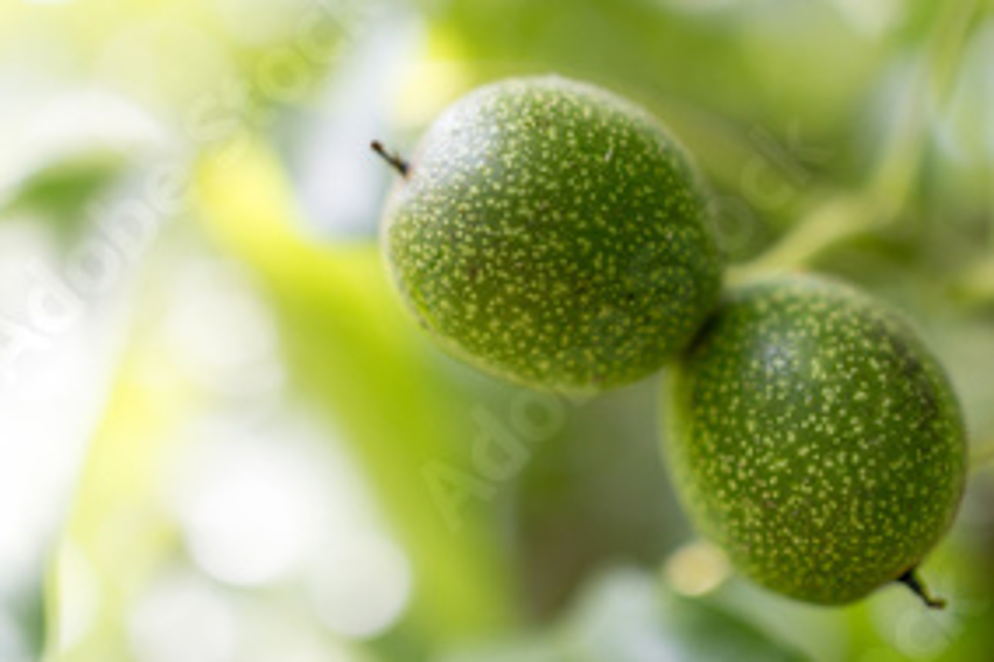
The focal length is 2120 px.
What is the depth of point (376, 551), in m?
0.355
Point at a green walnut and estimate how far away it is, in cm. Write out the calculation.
Location: (551, 236)
Edge pixels: (376, 145), (705, 316)
Apparent size = √((705 − 376)² + (316 − 145)²) = 371 px
True size ≈ 4.3 cm
Distance = focal length × true size ÷ apparent size = 2120 × 4.3 ÷ 371 = 24.6 cm
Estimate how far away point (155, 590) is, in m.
0.363
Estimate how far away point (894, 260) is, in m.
0.310
